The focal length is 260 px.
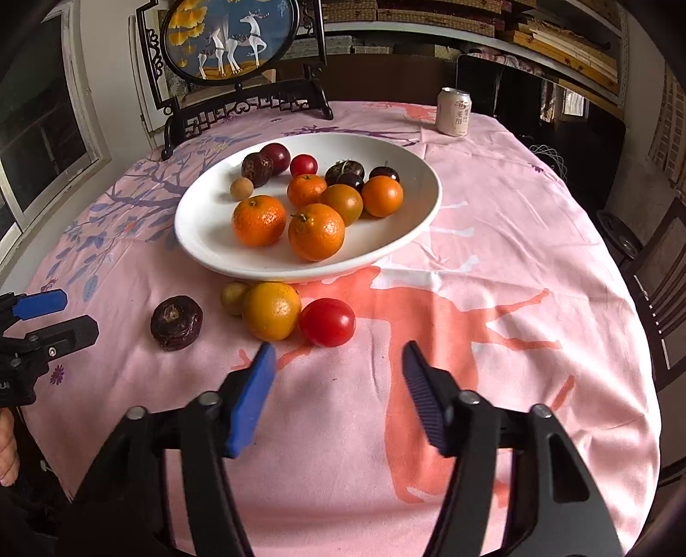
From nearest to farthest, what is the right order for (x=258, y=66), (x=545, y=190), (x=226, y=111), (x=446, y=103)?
(x=545, y=190), (x=446, y=103), (x=258, y=66), (x=226, y=111)

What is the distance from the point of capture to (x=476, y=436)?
0.055m

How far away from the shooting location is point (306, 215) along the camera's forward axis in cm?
17.3

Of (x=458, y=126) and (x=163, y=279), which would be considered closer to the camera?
(x=163, y=279)

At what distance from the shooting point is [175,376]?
0.475 ft

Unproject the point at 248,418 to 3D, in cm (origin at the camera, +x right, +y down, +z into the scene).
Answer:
(-3.0, 4.5, 7.4)

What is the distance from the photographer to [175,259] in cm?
22.1

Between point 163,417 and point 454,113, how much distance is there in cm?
53.2

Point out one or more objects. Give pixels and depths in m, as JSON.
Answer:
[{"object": "red tomato", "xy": [327, 322], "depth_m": 0.146}, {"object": "small yellow-green fruit", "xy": [233, 297], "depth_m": 0.162}, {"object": "yellowish mandarin", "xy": [271, 311], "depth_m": 0.146}, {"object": "white oval plate", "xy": [206, 232], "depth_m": 0.224}, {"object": "dark wrinkled fruit", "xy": [177, 322], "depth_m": 0.153}, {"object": "pale drink can", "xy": [455, 112], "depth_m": 0.370}]

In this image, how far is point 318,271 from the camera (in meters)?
0.153

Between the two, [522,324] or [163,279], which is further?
[163,279]

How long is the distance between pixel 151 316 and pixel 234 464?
0.456 ft

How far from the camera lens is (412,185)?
0.245m

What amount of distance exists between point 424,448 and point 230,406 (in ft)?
0.337

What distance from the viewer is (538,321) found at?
0.152 m

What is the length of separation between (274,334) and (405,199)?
174 mm

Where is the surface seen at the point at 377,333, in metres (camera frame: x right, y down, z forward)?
(0.024, 0.034, 0.164)

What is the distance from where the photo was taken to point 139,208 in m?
0.303
